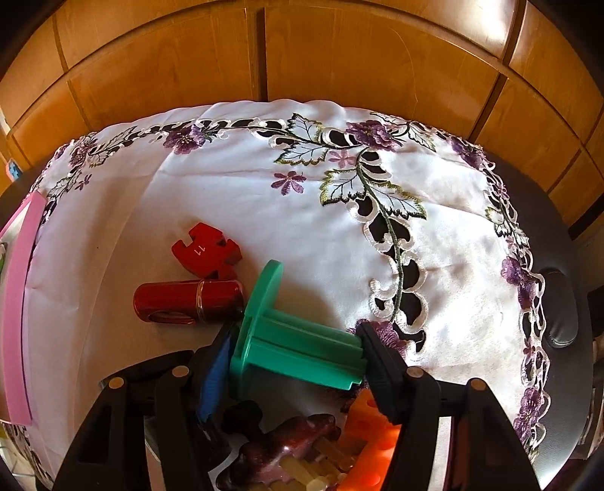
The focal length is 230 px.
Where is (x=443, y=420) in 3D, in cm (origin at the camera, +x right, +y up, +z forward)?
(9.8, -10.4, 10.6)

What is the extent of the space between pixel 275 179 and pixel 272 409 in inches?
6.63

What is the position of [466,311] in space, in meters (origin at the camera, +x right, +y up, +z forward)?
(0.128, -0.035, 0.139)

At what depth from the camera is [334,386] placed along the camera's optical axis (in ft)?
0.31

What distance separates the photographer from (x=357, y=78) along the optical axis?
0.25m

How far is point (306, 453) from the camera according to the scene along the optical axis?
0.221ft

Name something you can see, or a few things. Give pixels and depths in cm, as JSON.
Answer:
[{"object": "green plastic spool", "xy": [298, 340], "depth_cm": 9.8}, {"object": "dark red cylinder", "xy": [188, 302], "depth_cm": 11.5}]

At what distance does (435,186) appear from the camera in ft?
0.63

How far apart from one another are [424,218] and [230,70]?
330 mm

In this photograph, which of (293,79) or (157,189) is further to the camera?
(293,79)

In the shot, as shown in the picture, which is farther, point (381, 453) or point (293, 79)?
point (293, 79)

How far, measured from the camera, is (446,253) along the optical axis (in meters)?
0.16

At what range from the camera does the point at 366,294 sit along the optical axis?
0.14 meters

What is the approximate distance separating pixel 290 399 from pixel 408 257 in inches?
4.94

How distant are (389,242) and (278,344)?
0.370 ft

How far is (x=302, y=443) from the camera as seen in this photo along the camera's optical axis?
2.58 inches

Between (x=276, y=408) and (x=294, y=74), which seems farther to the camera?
(x=294, y=74)

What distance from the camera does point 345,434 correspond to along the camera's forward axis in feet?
0.30
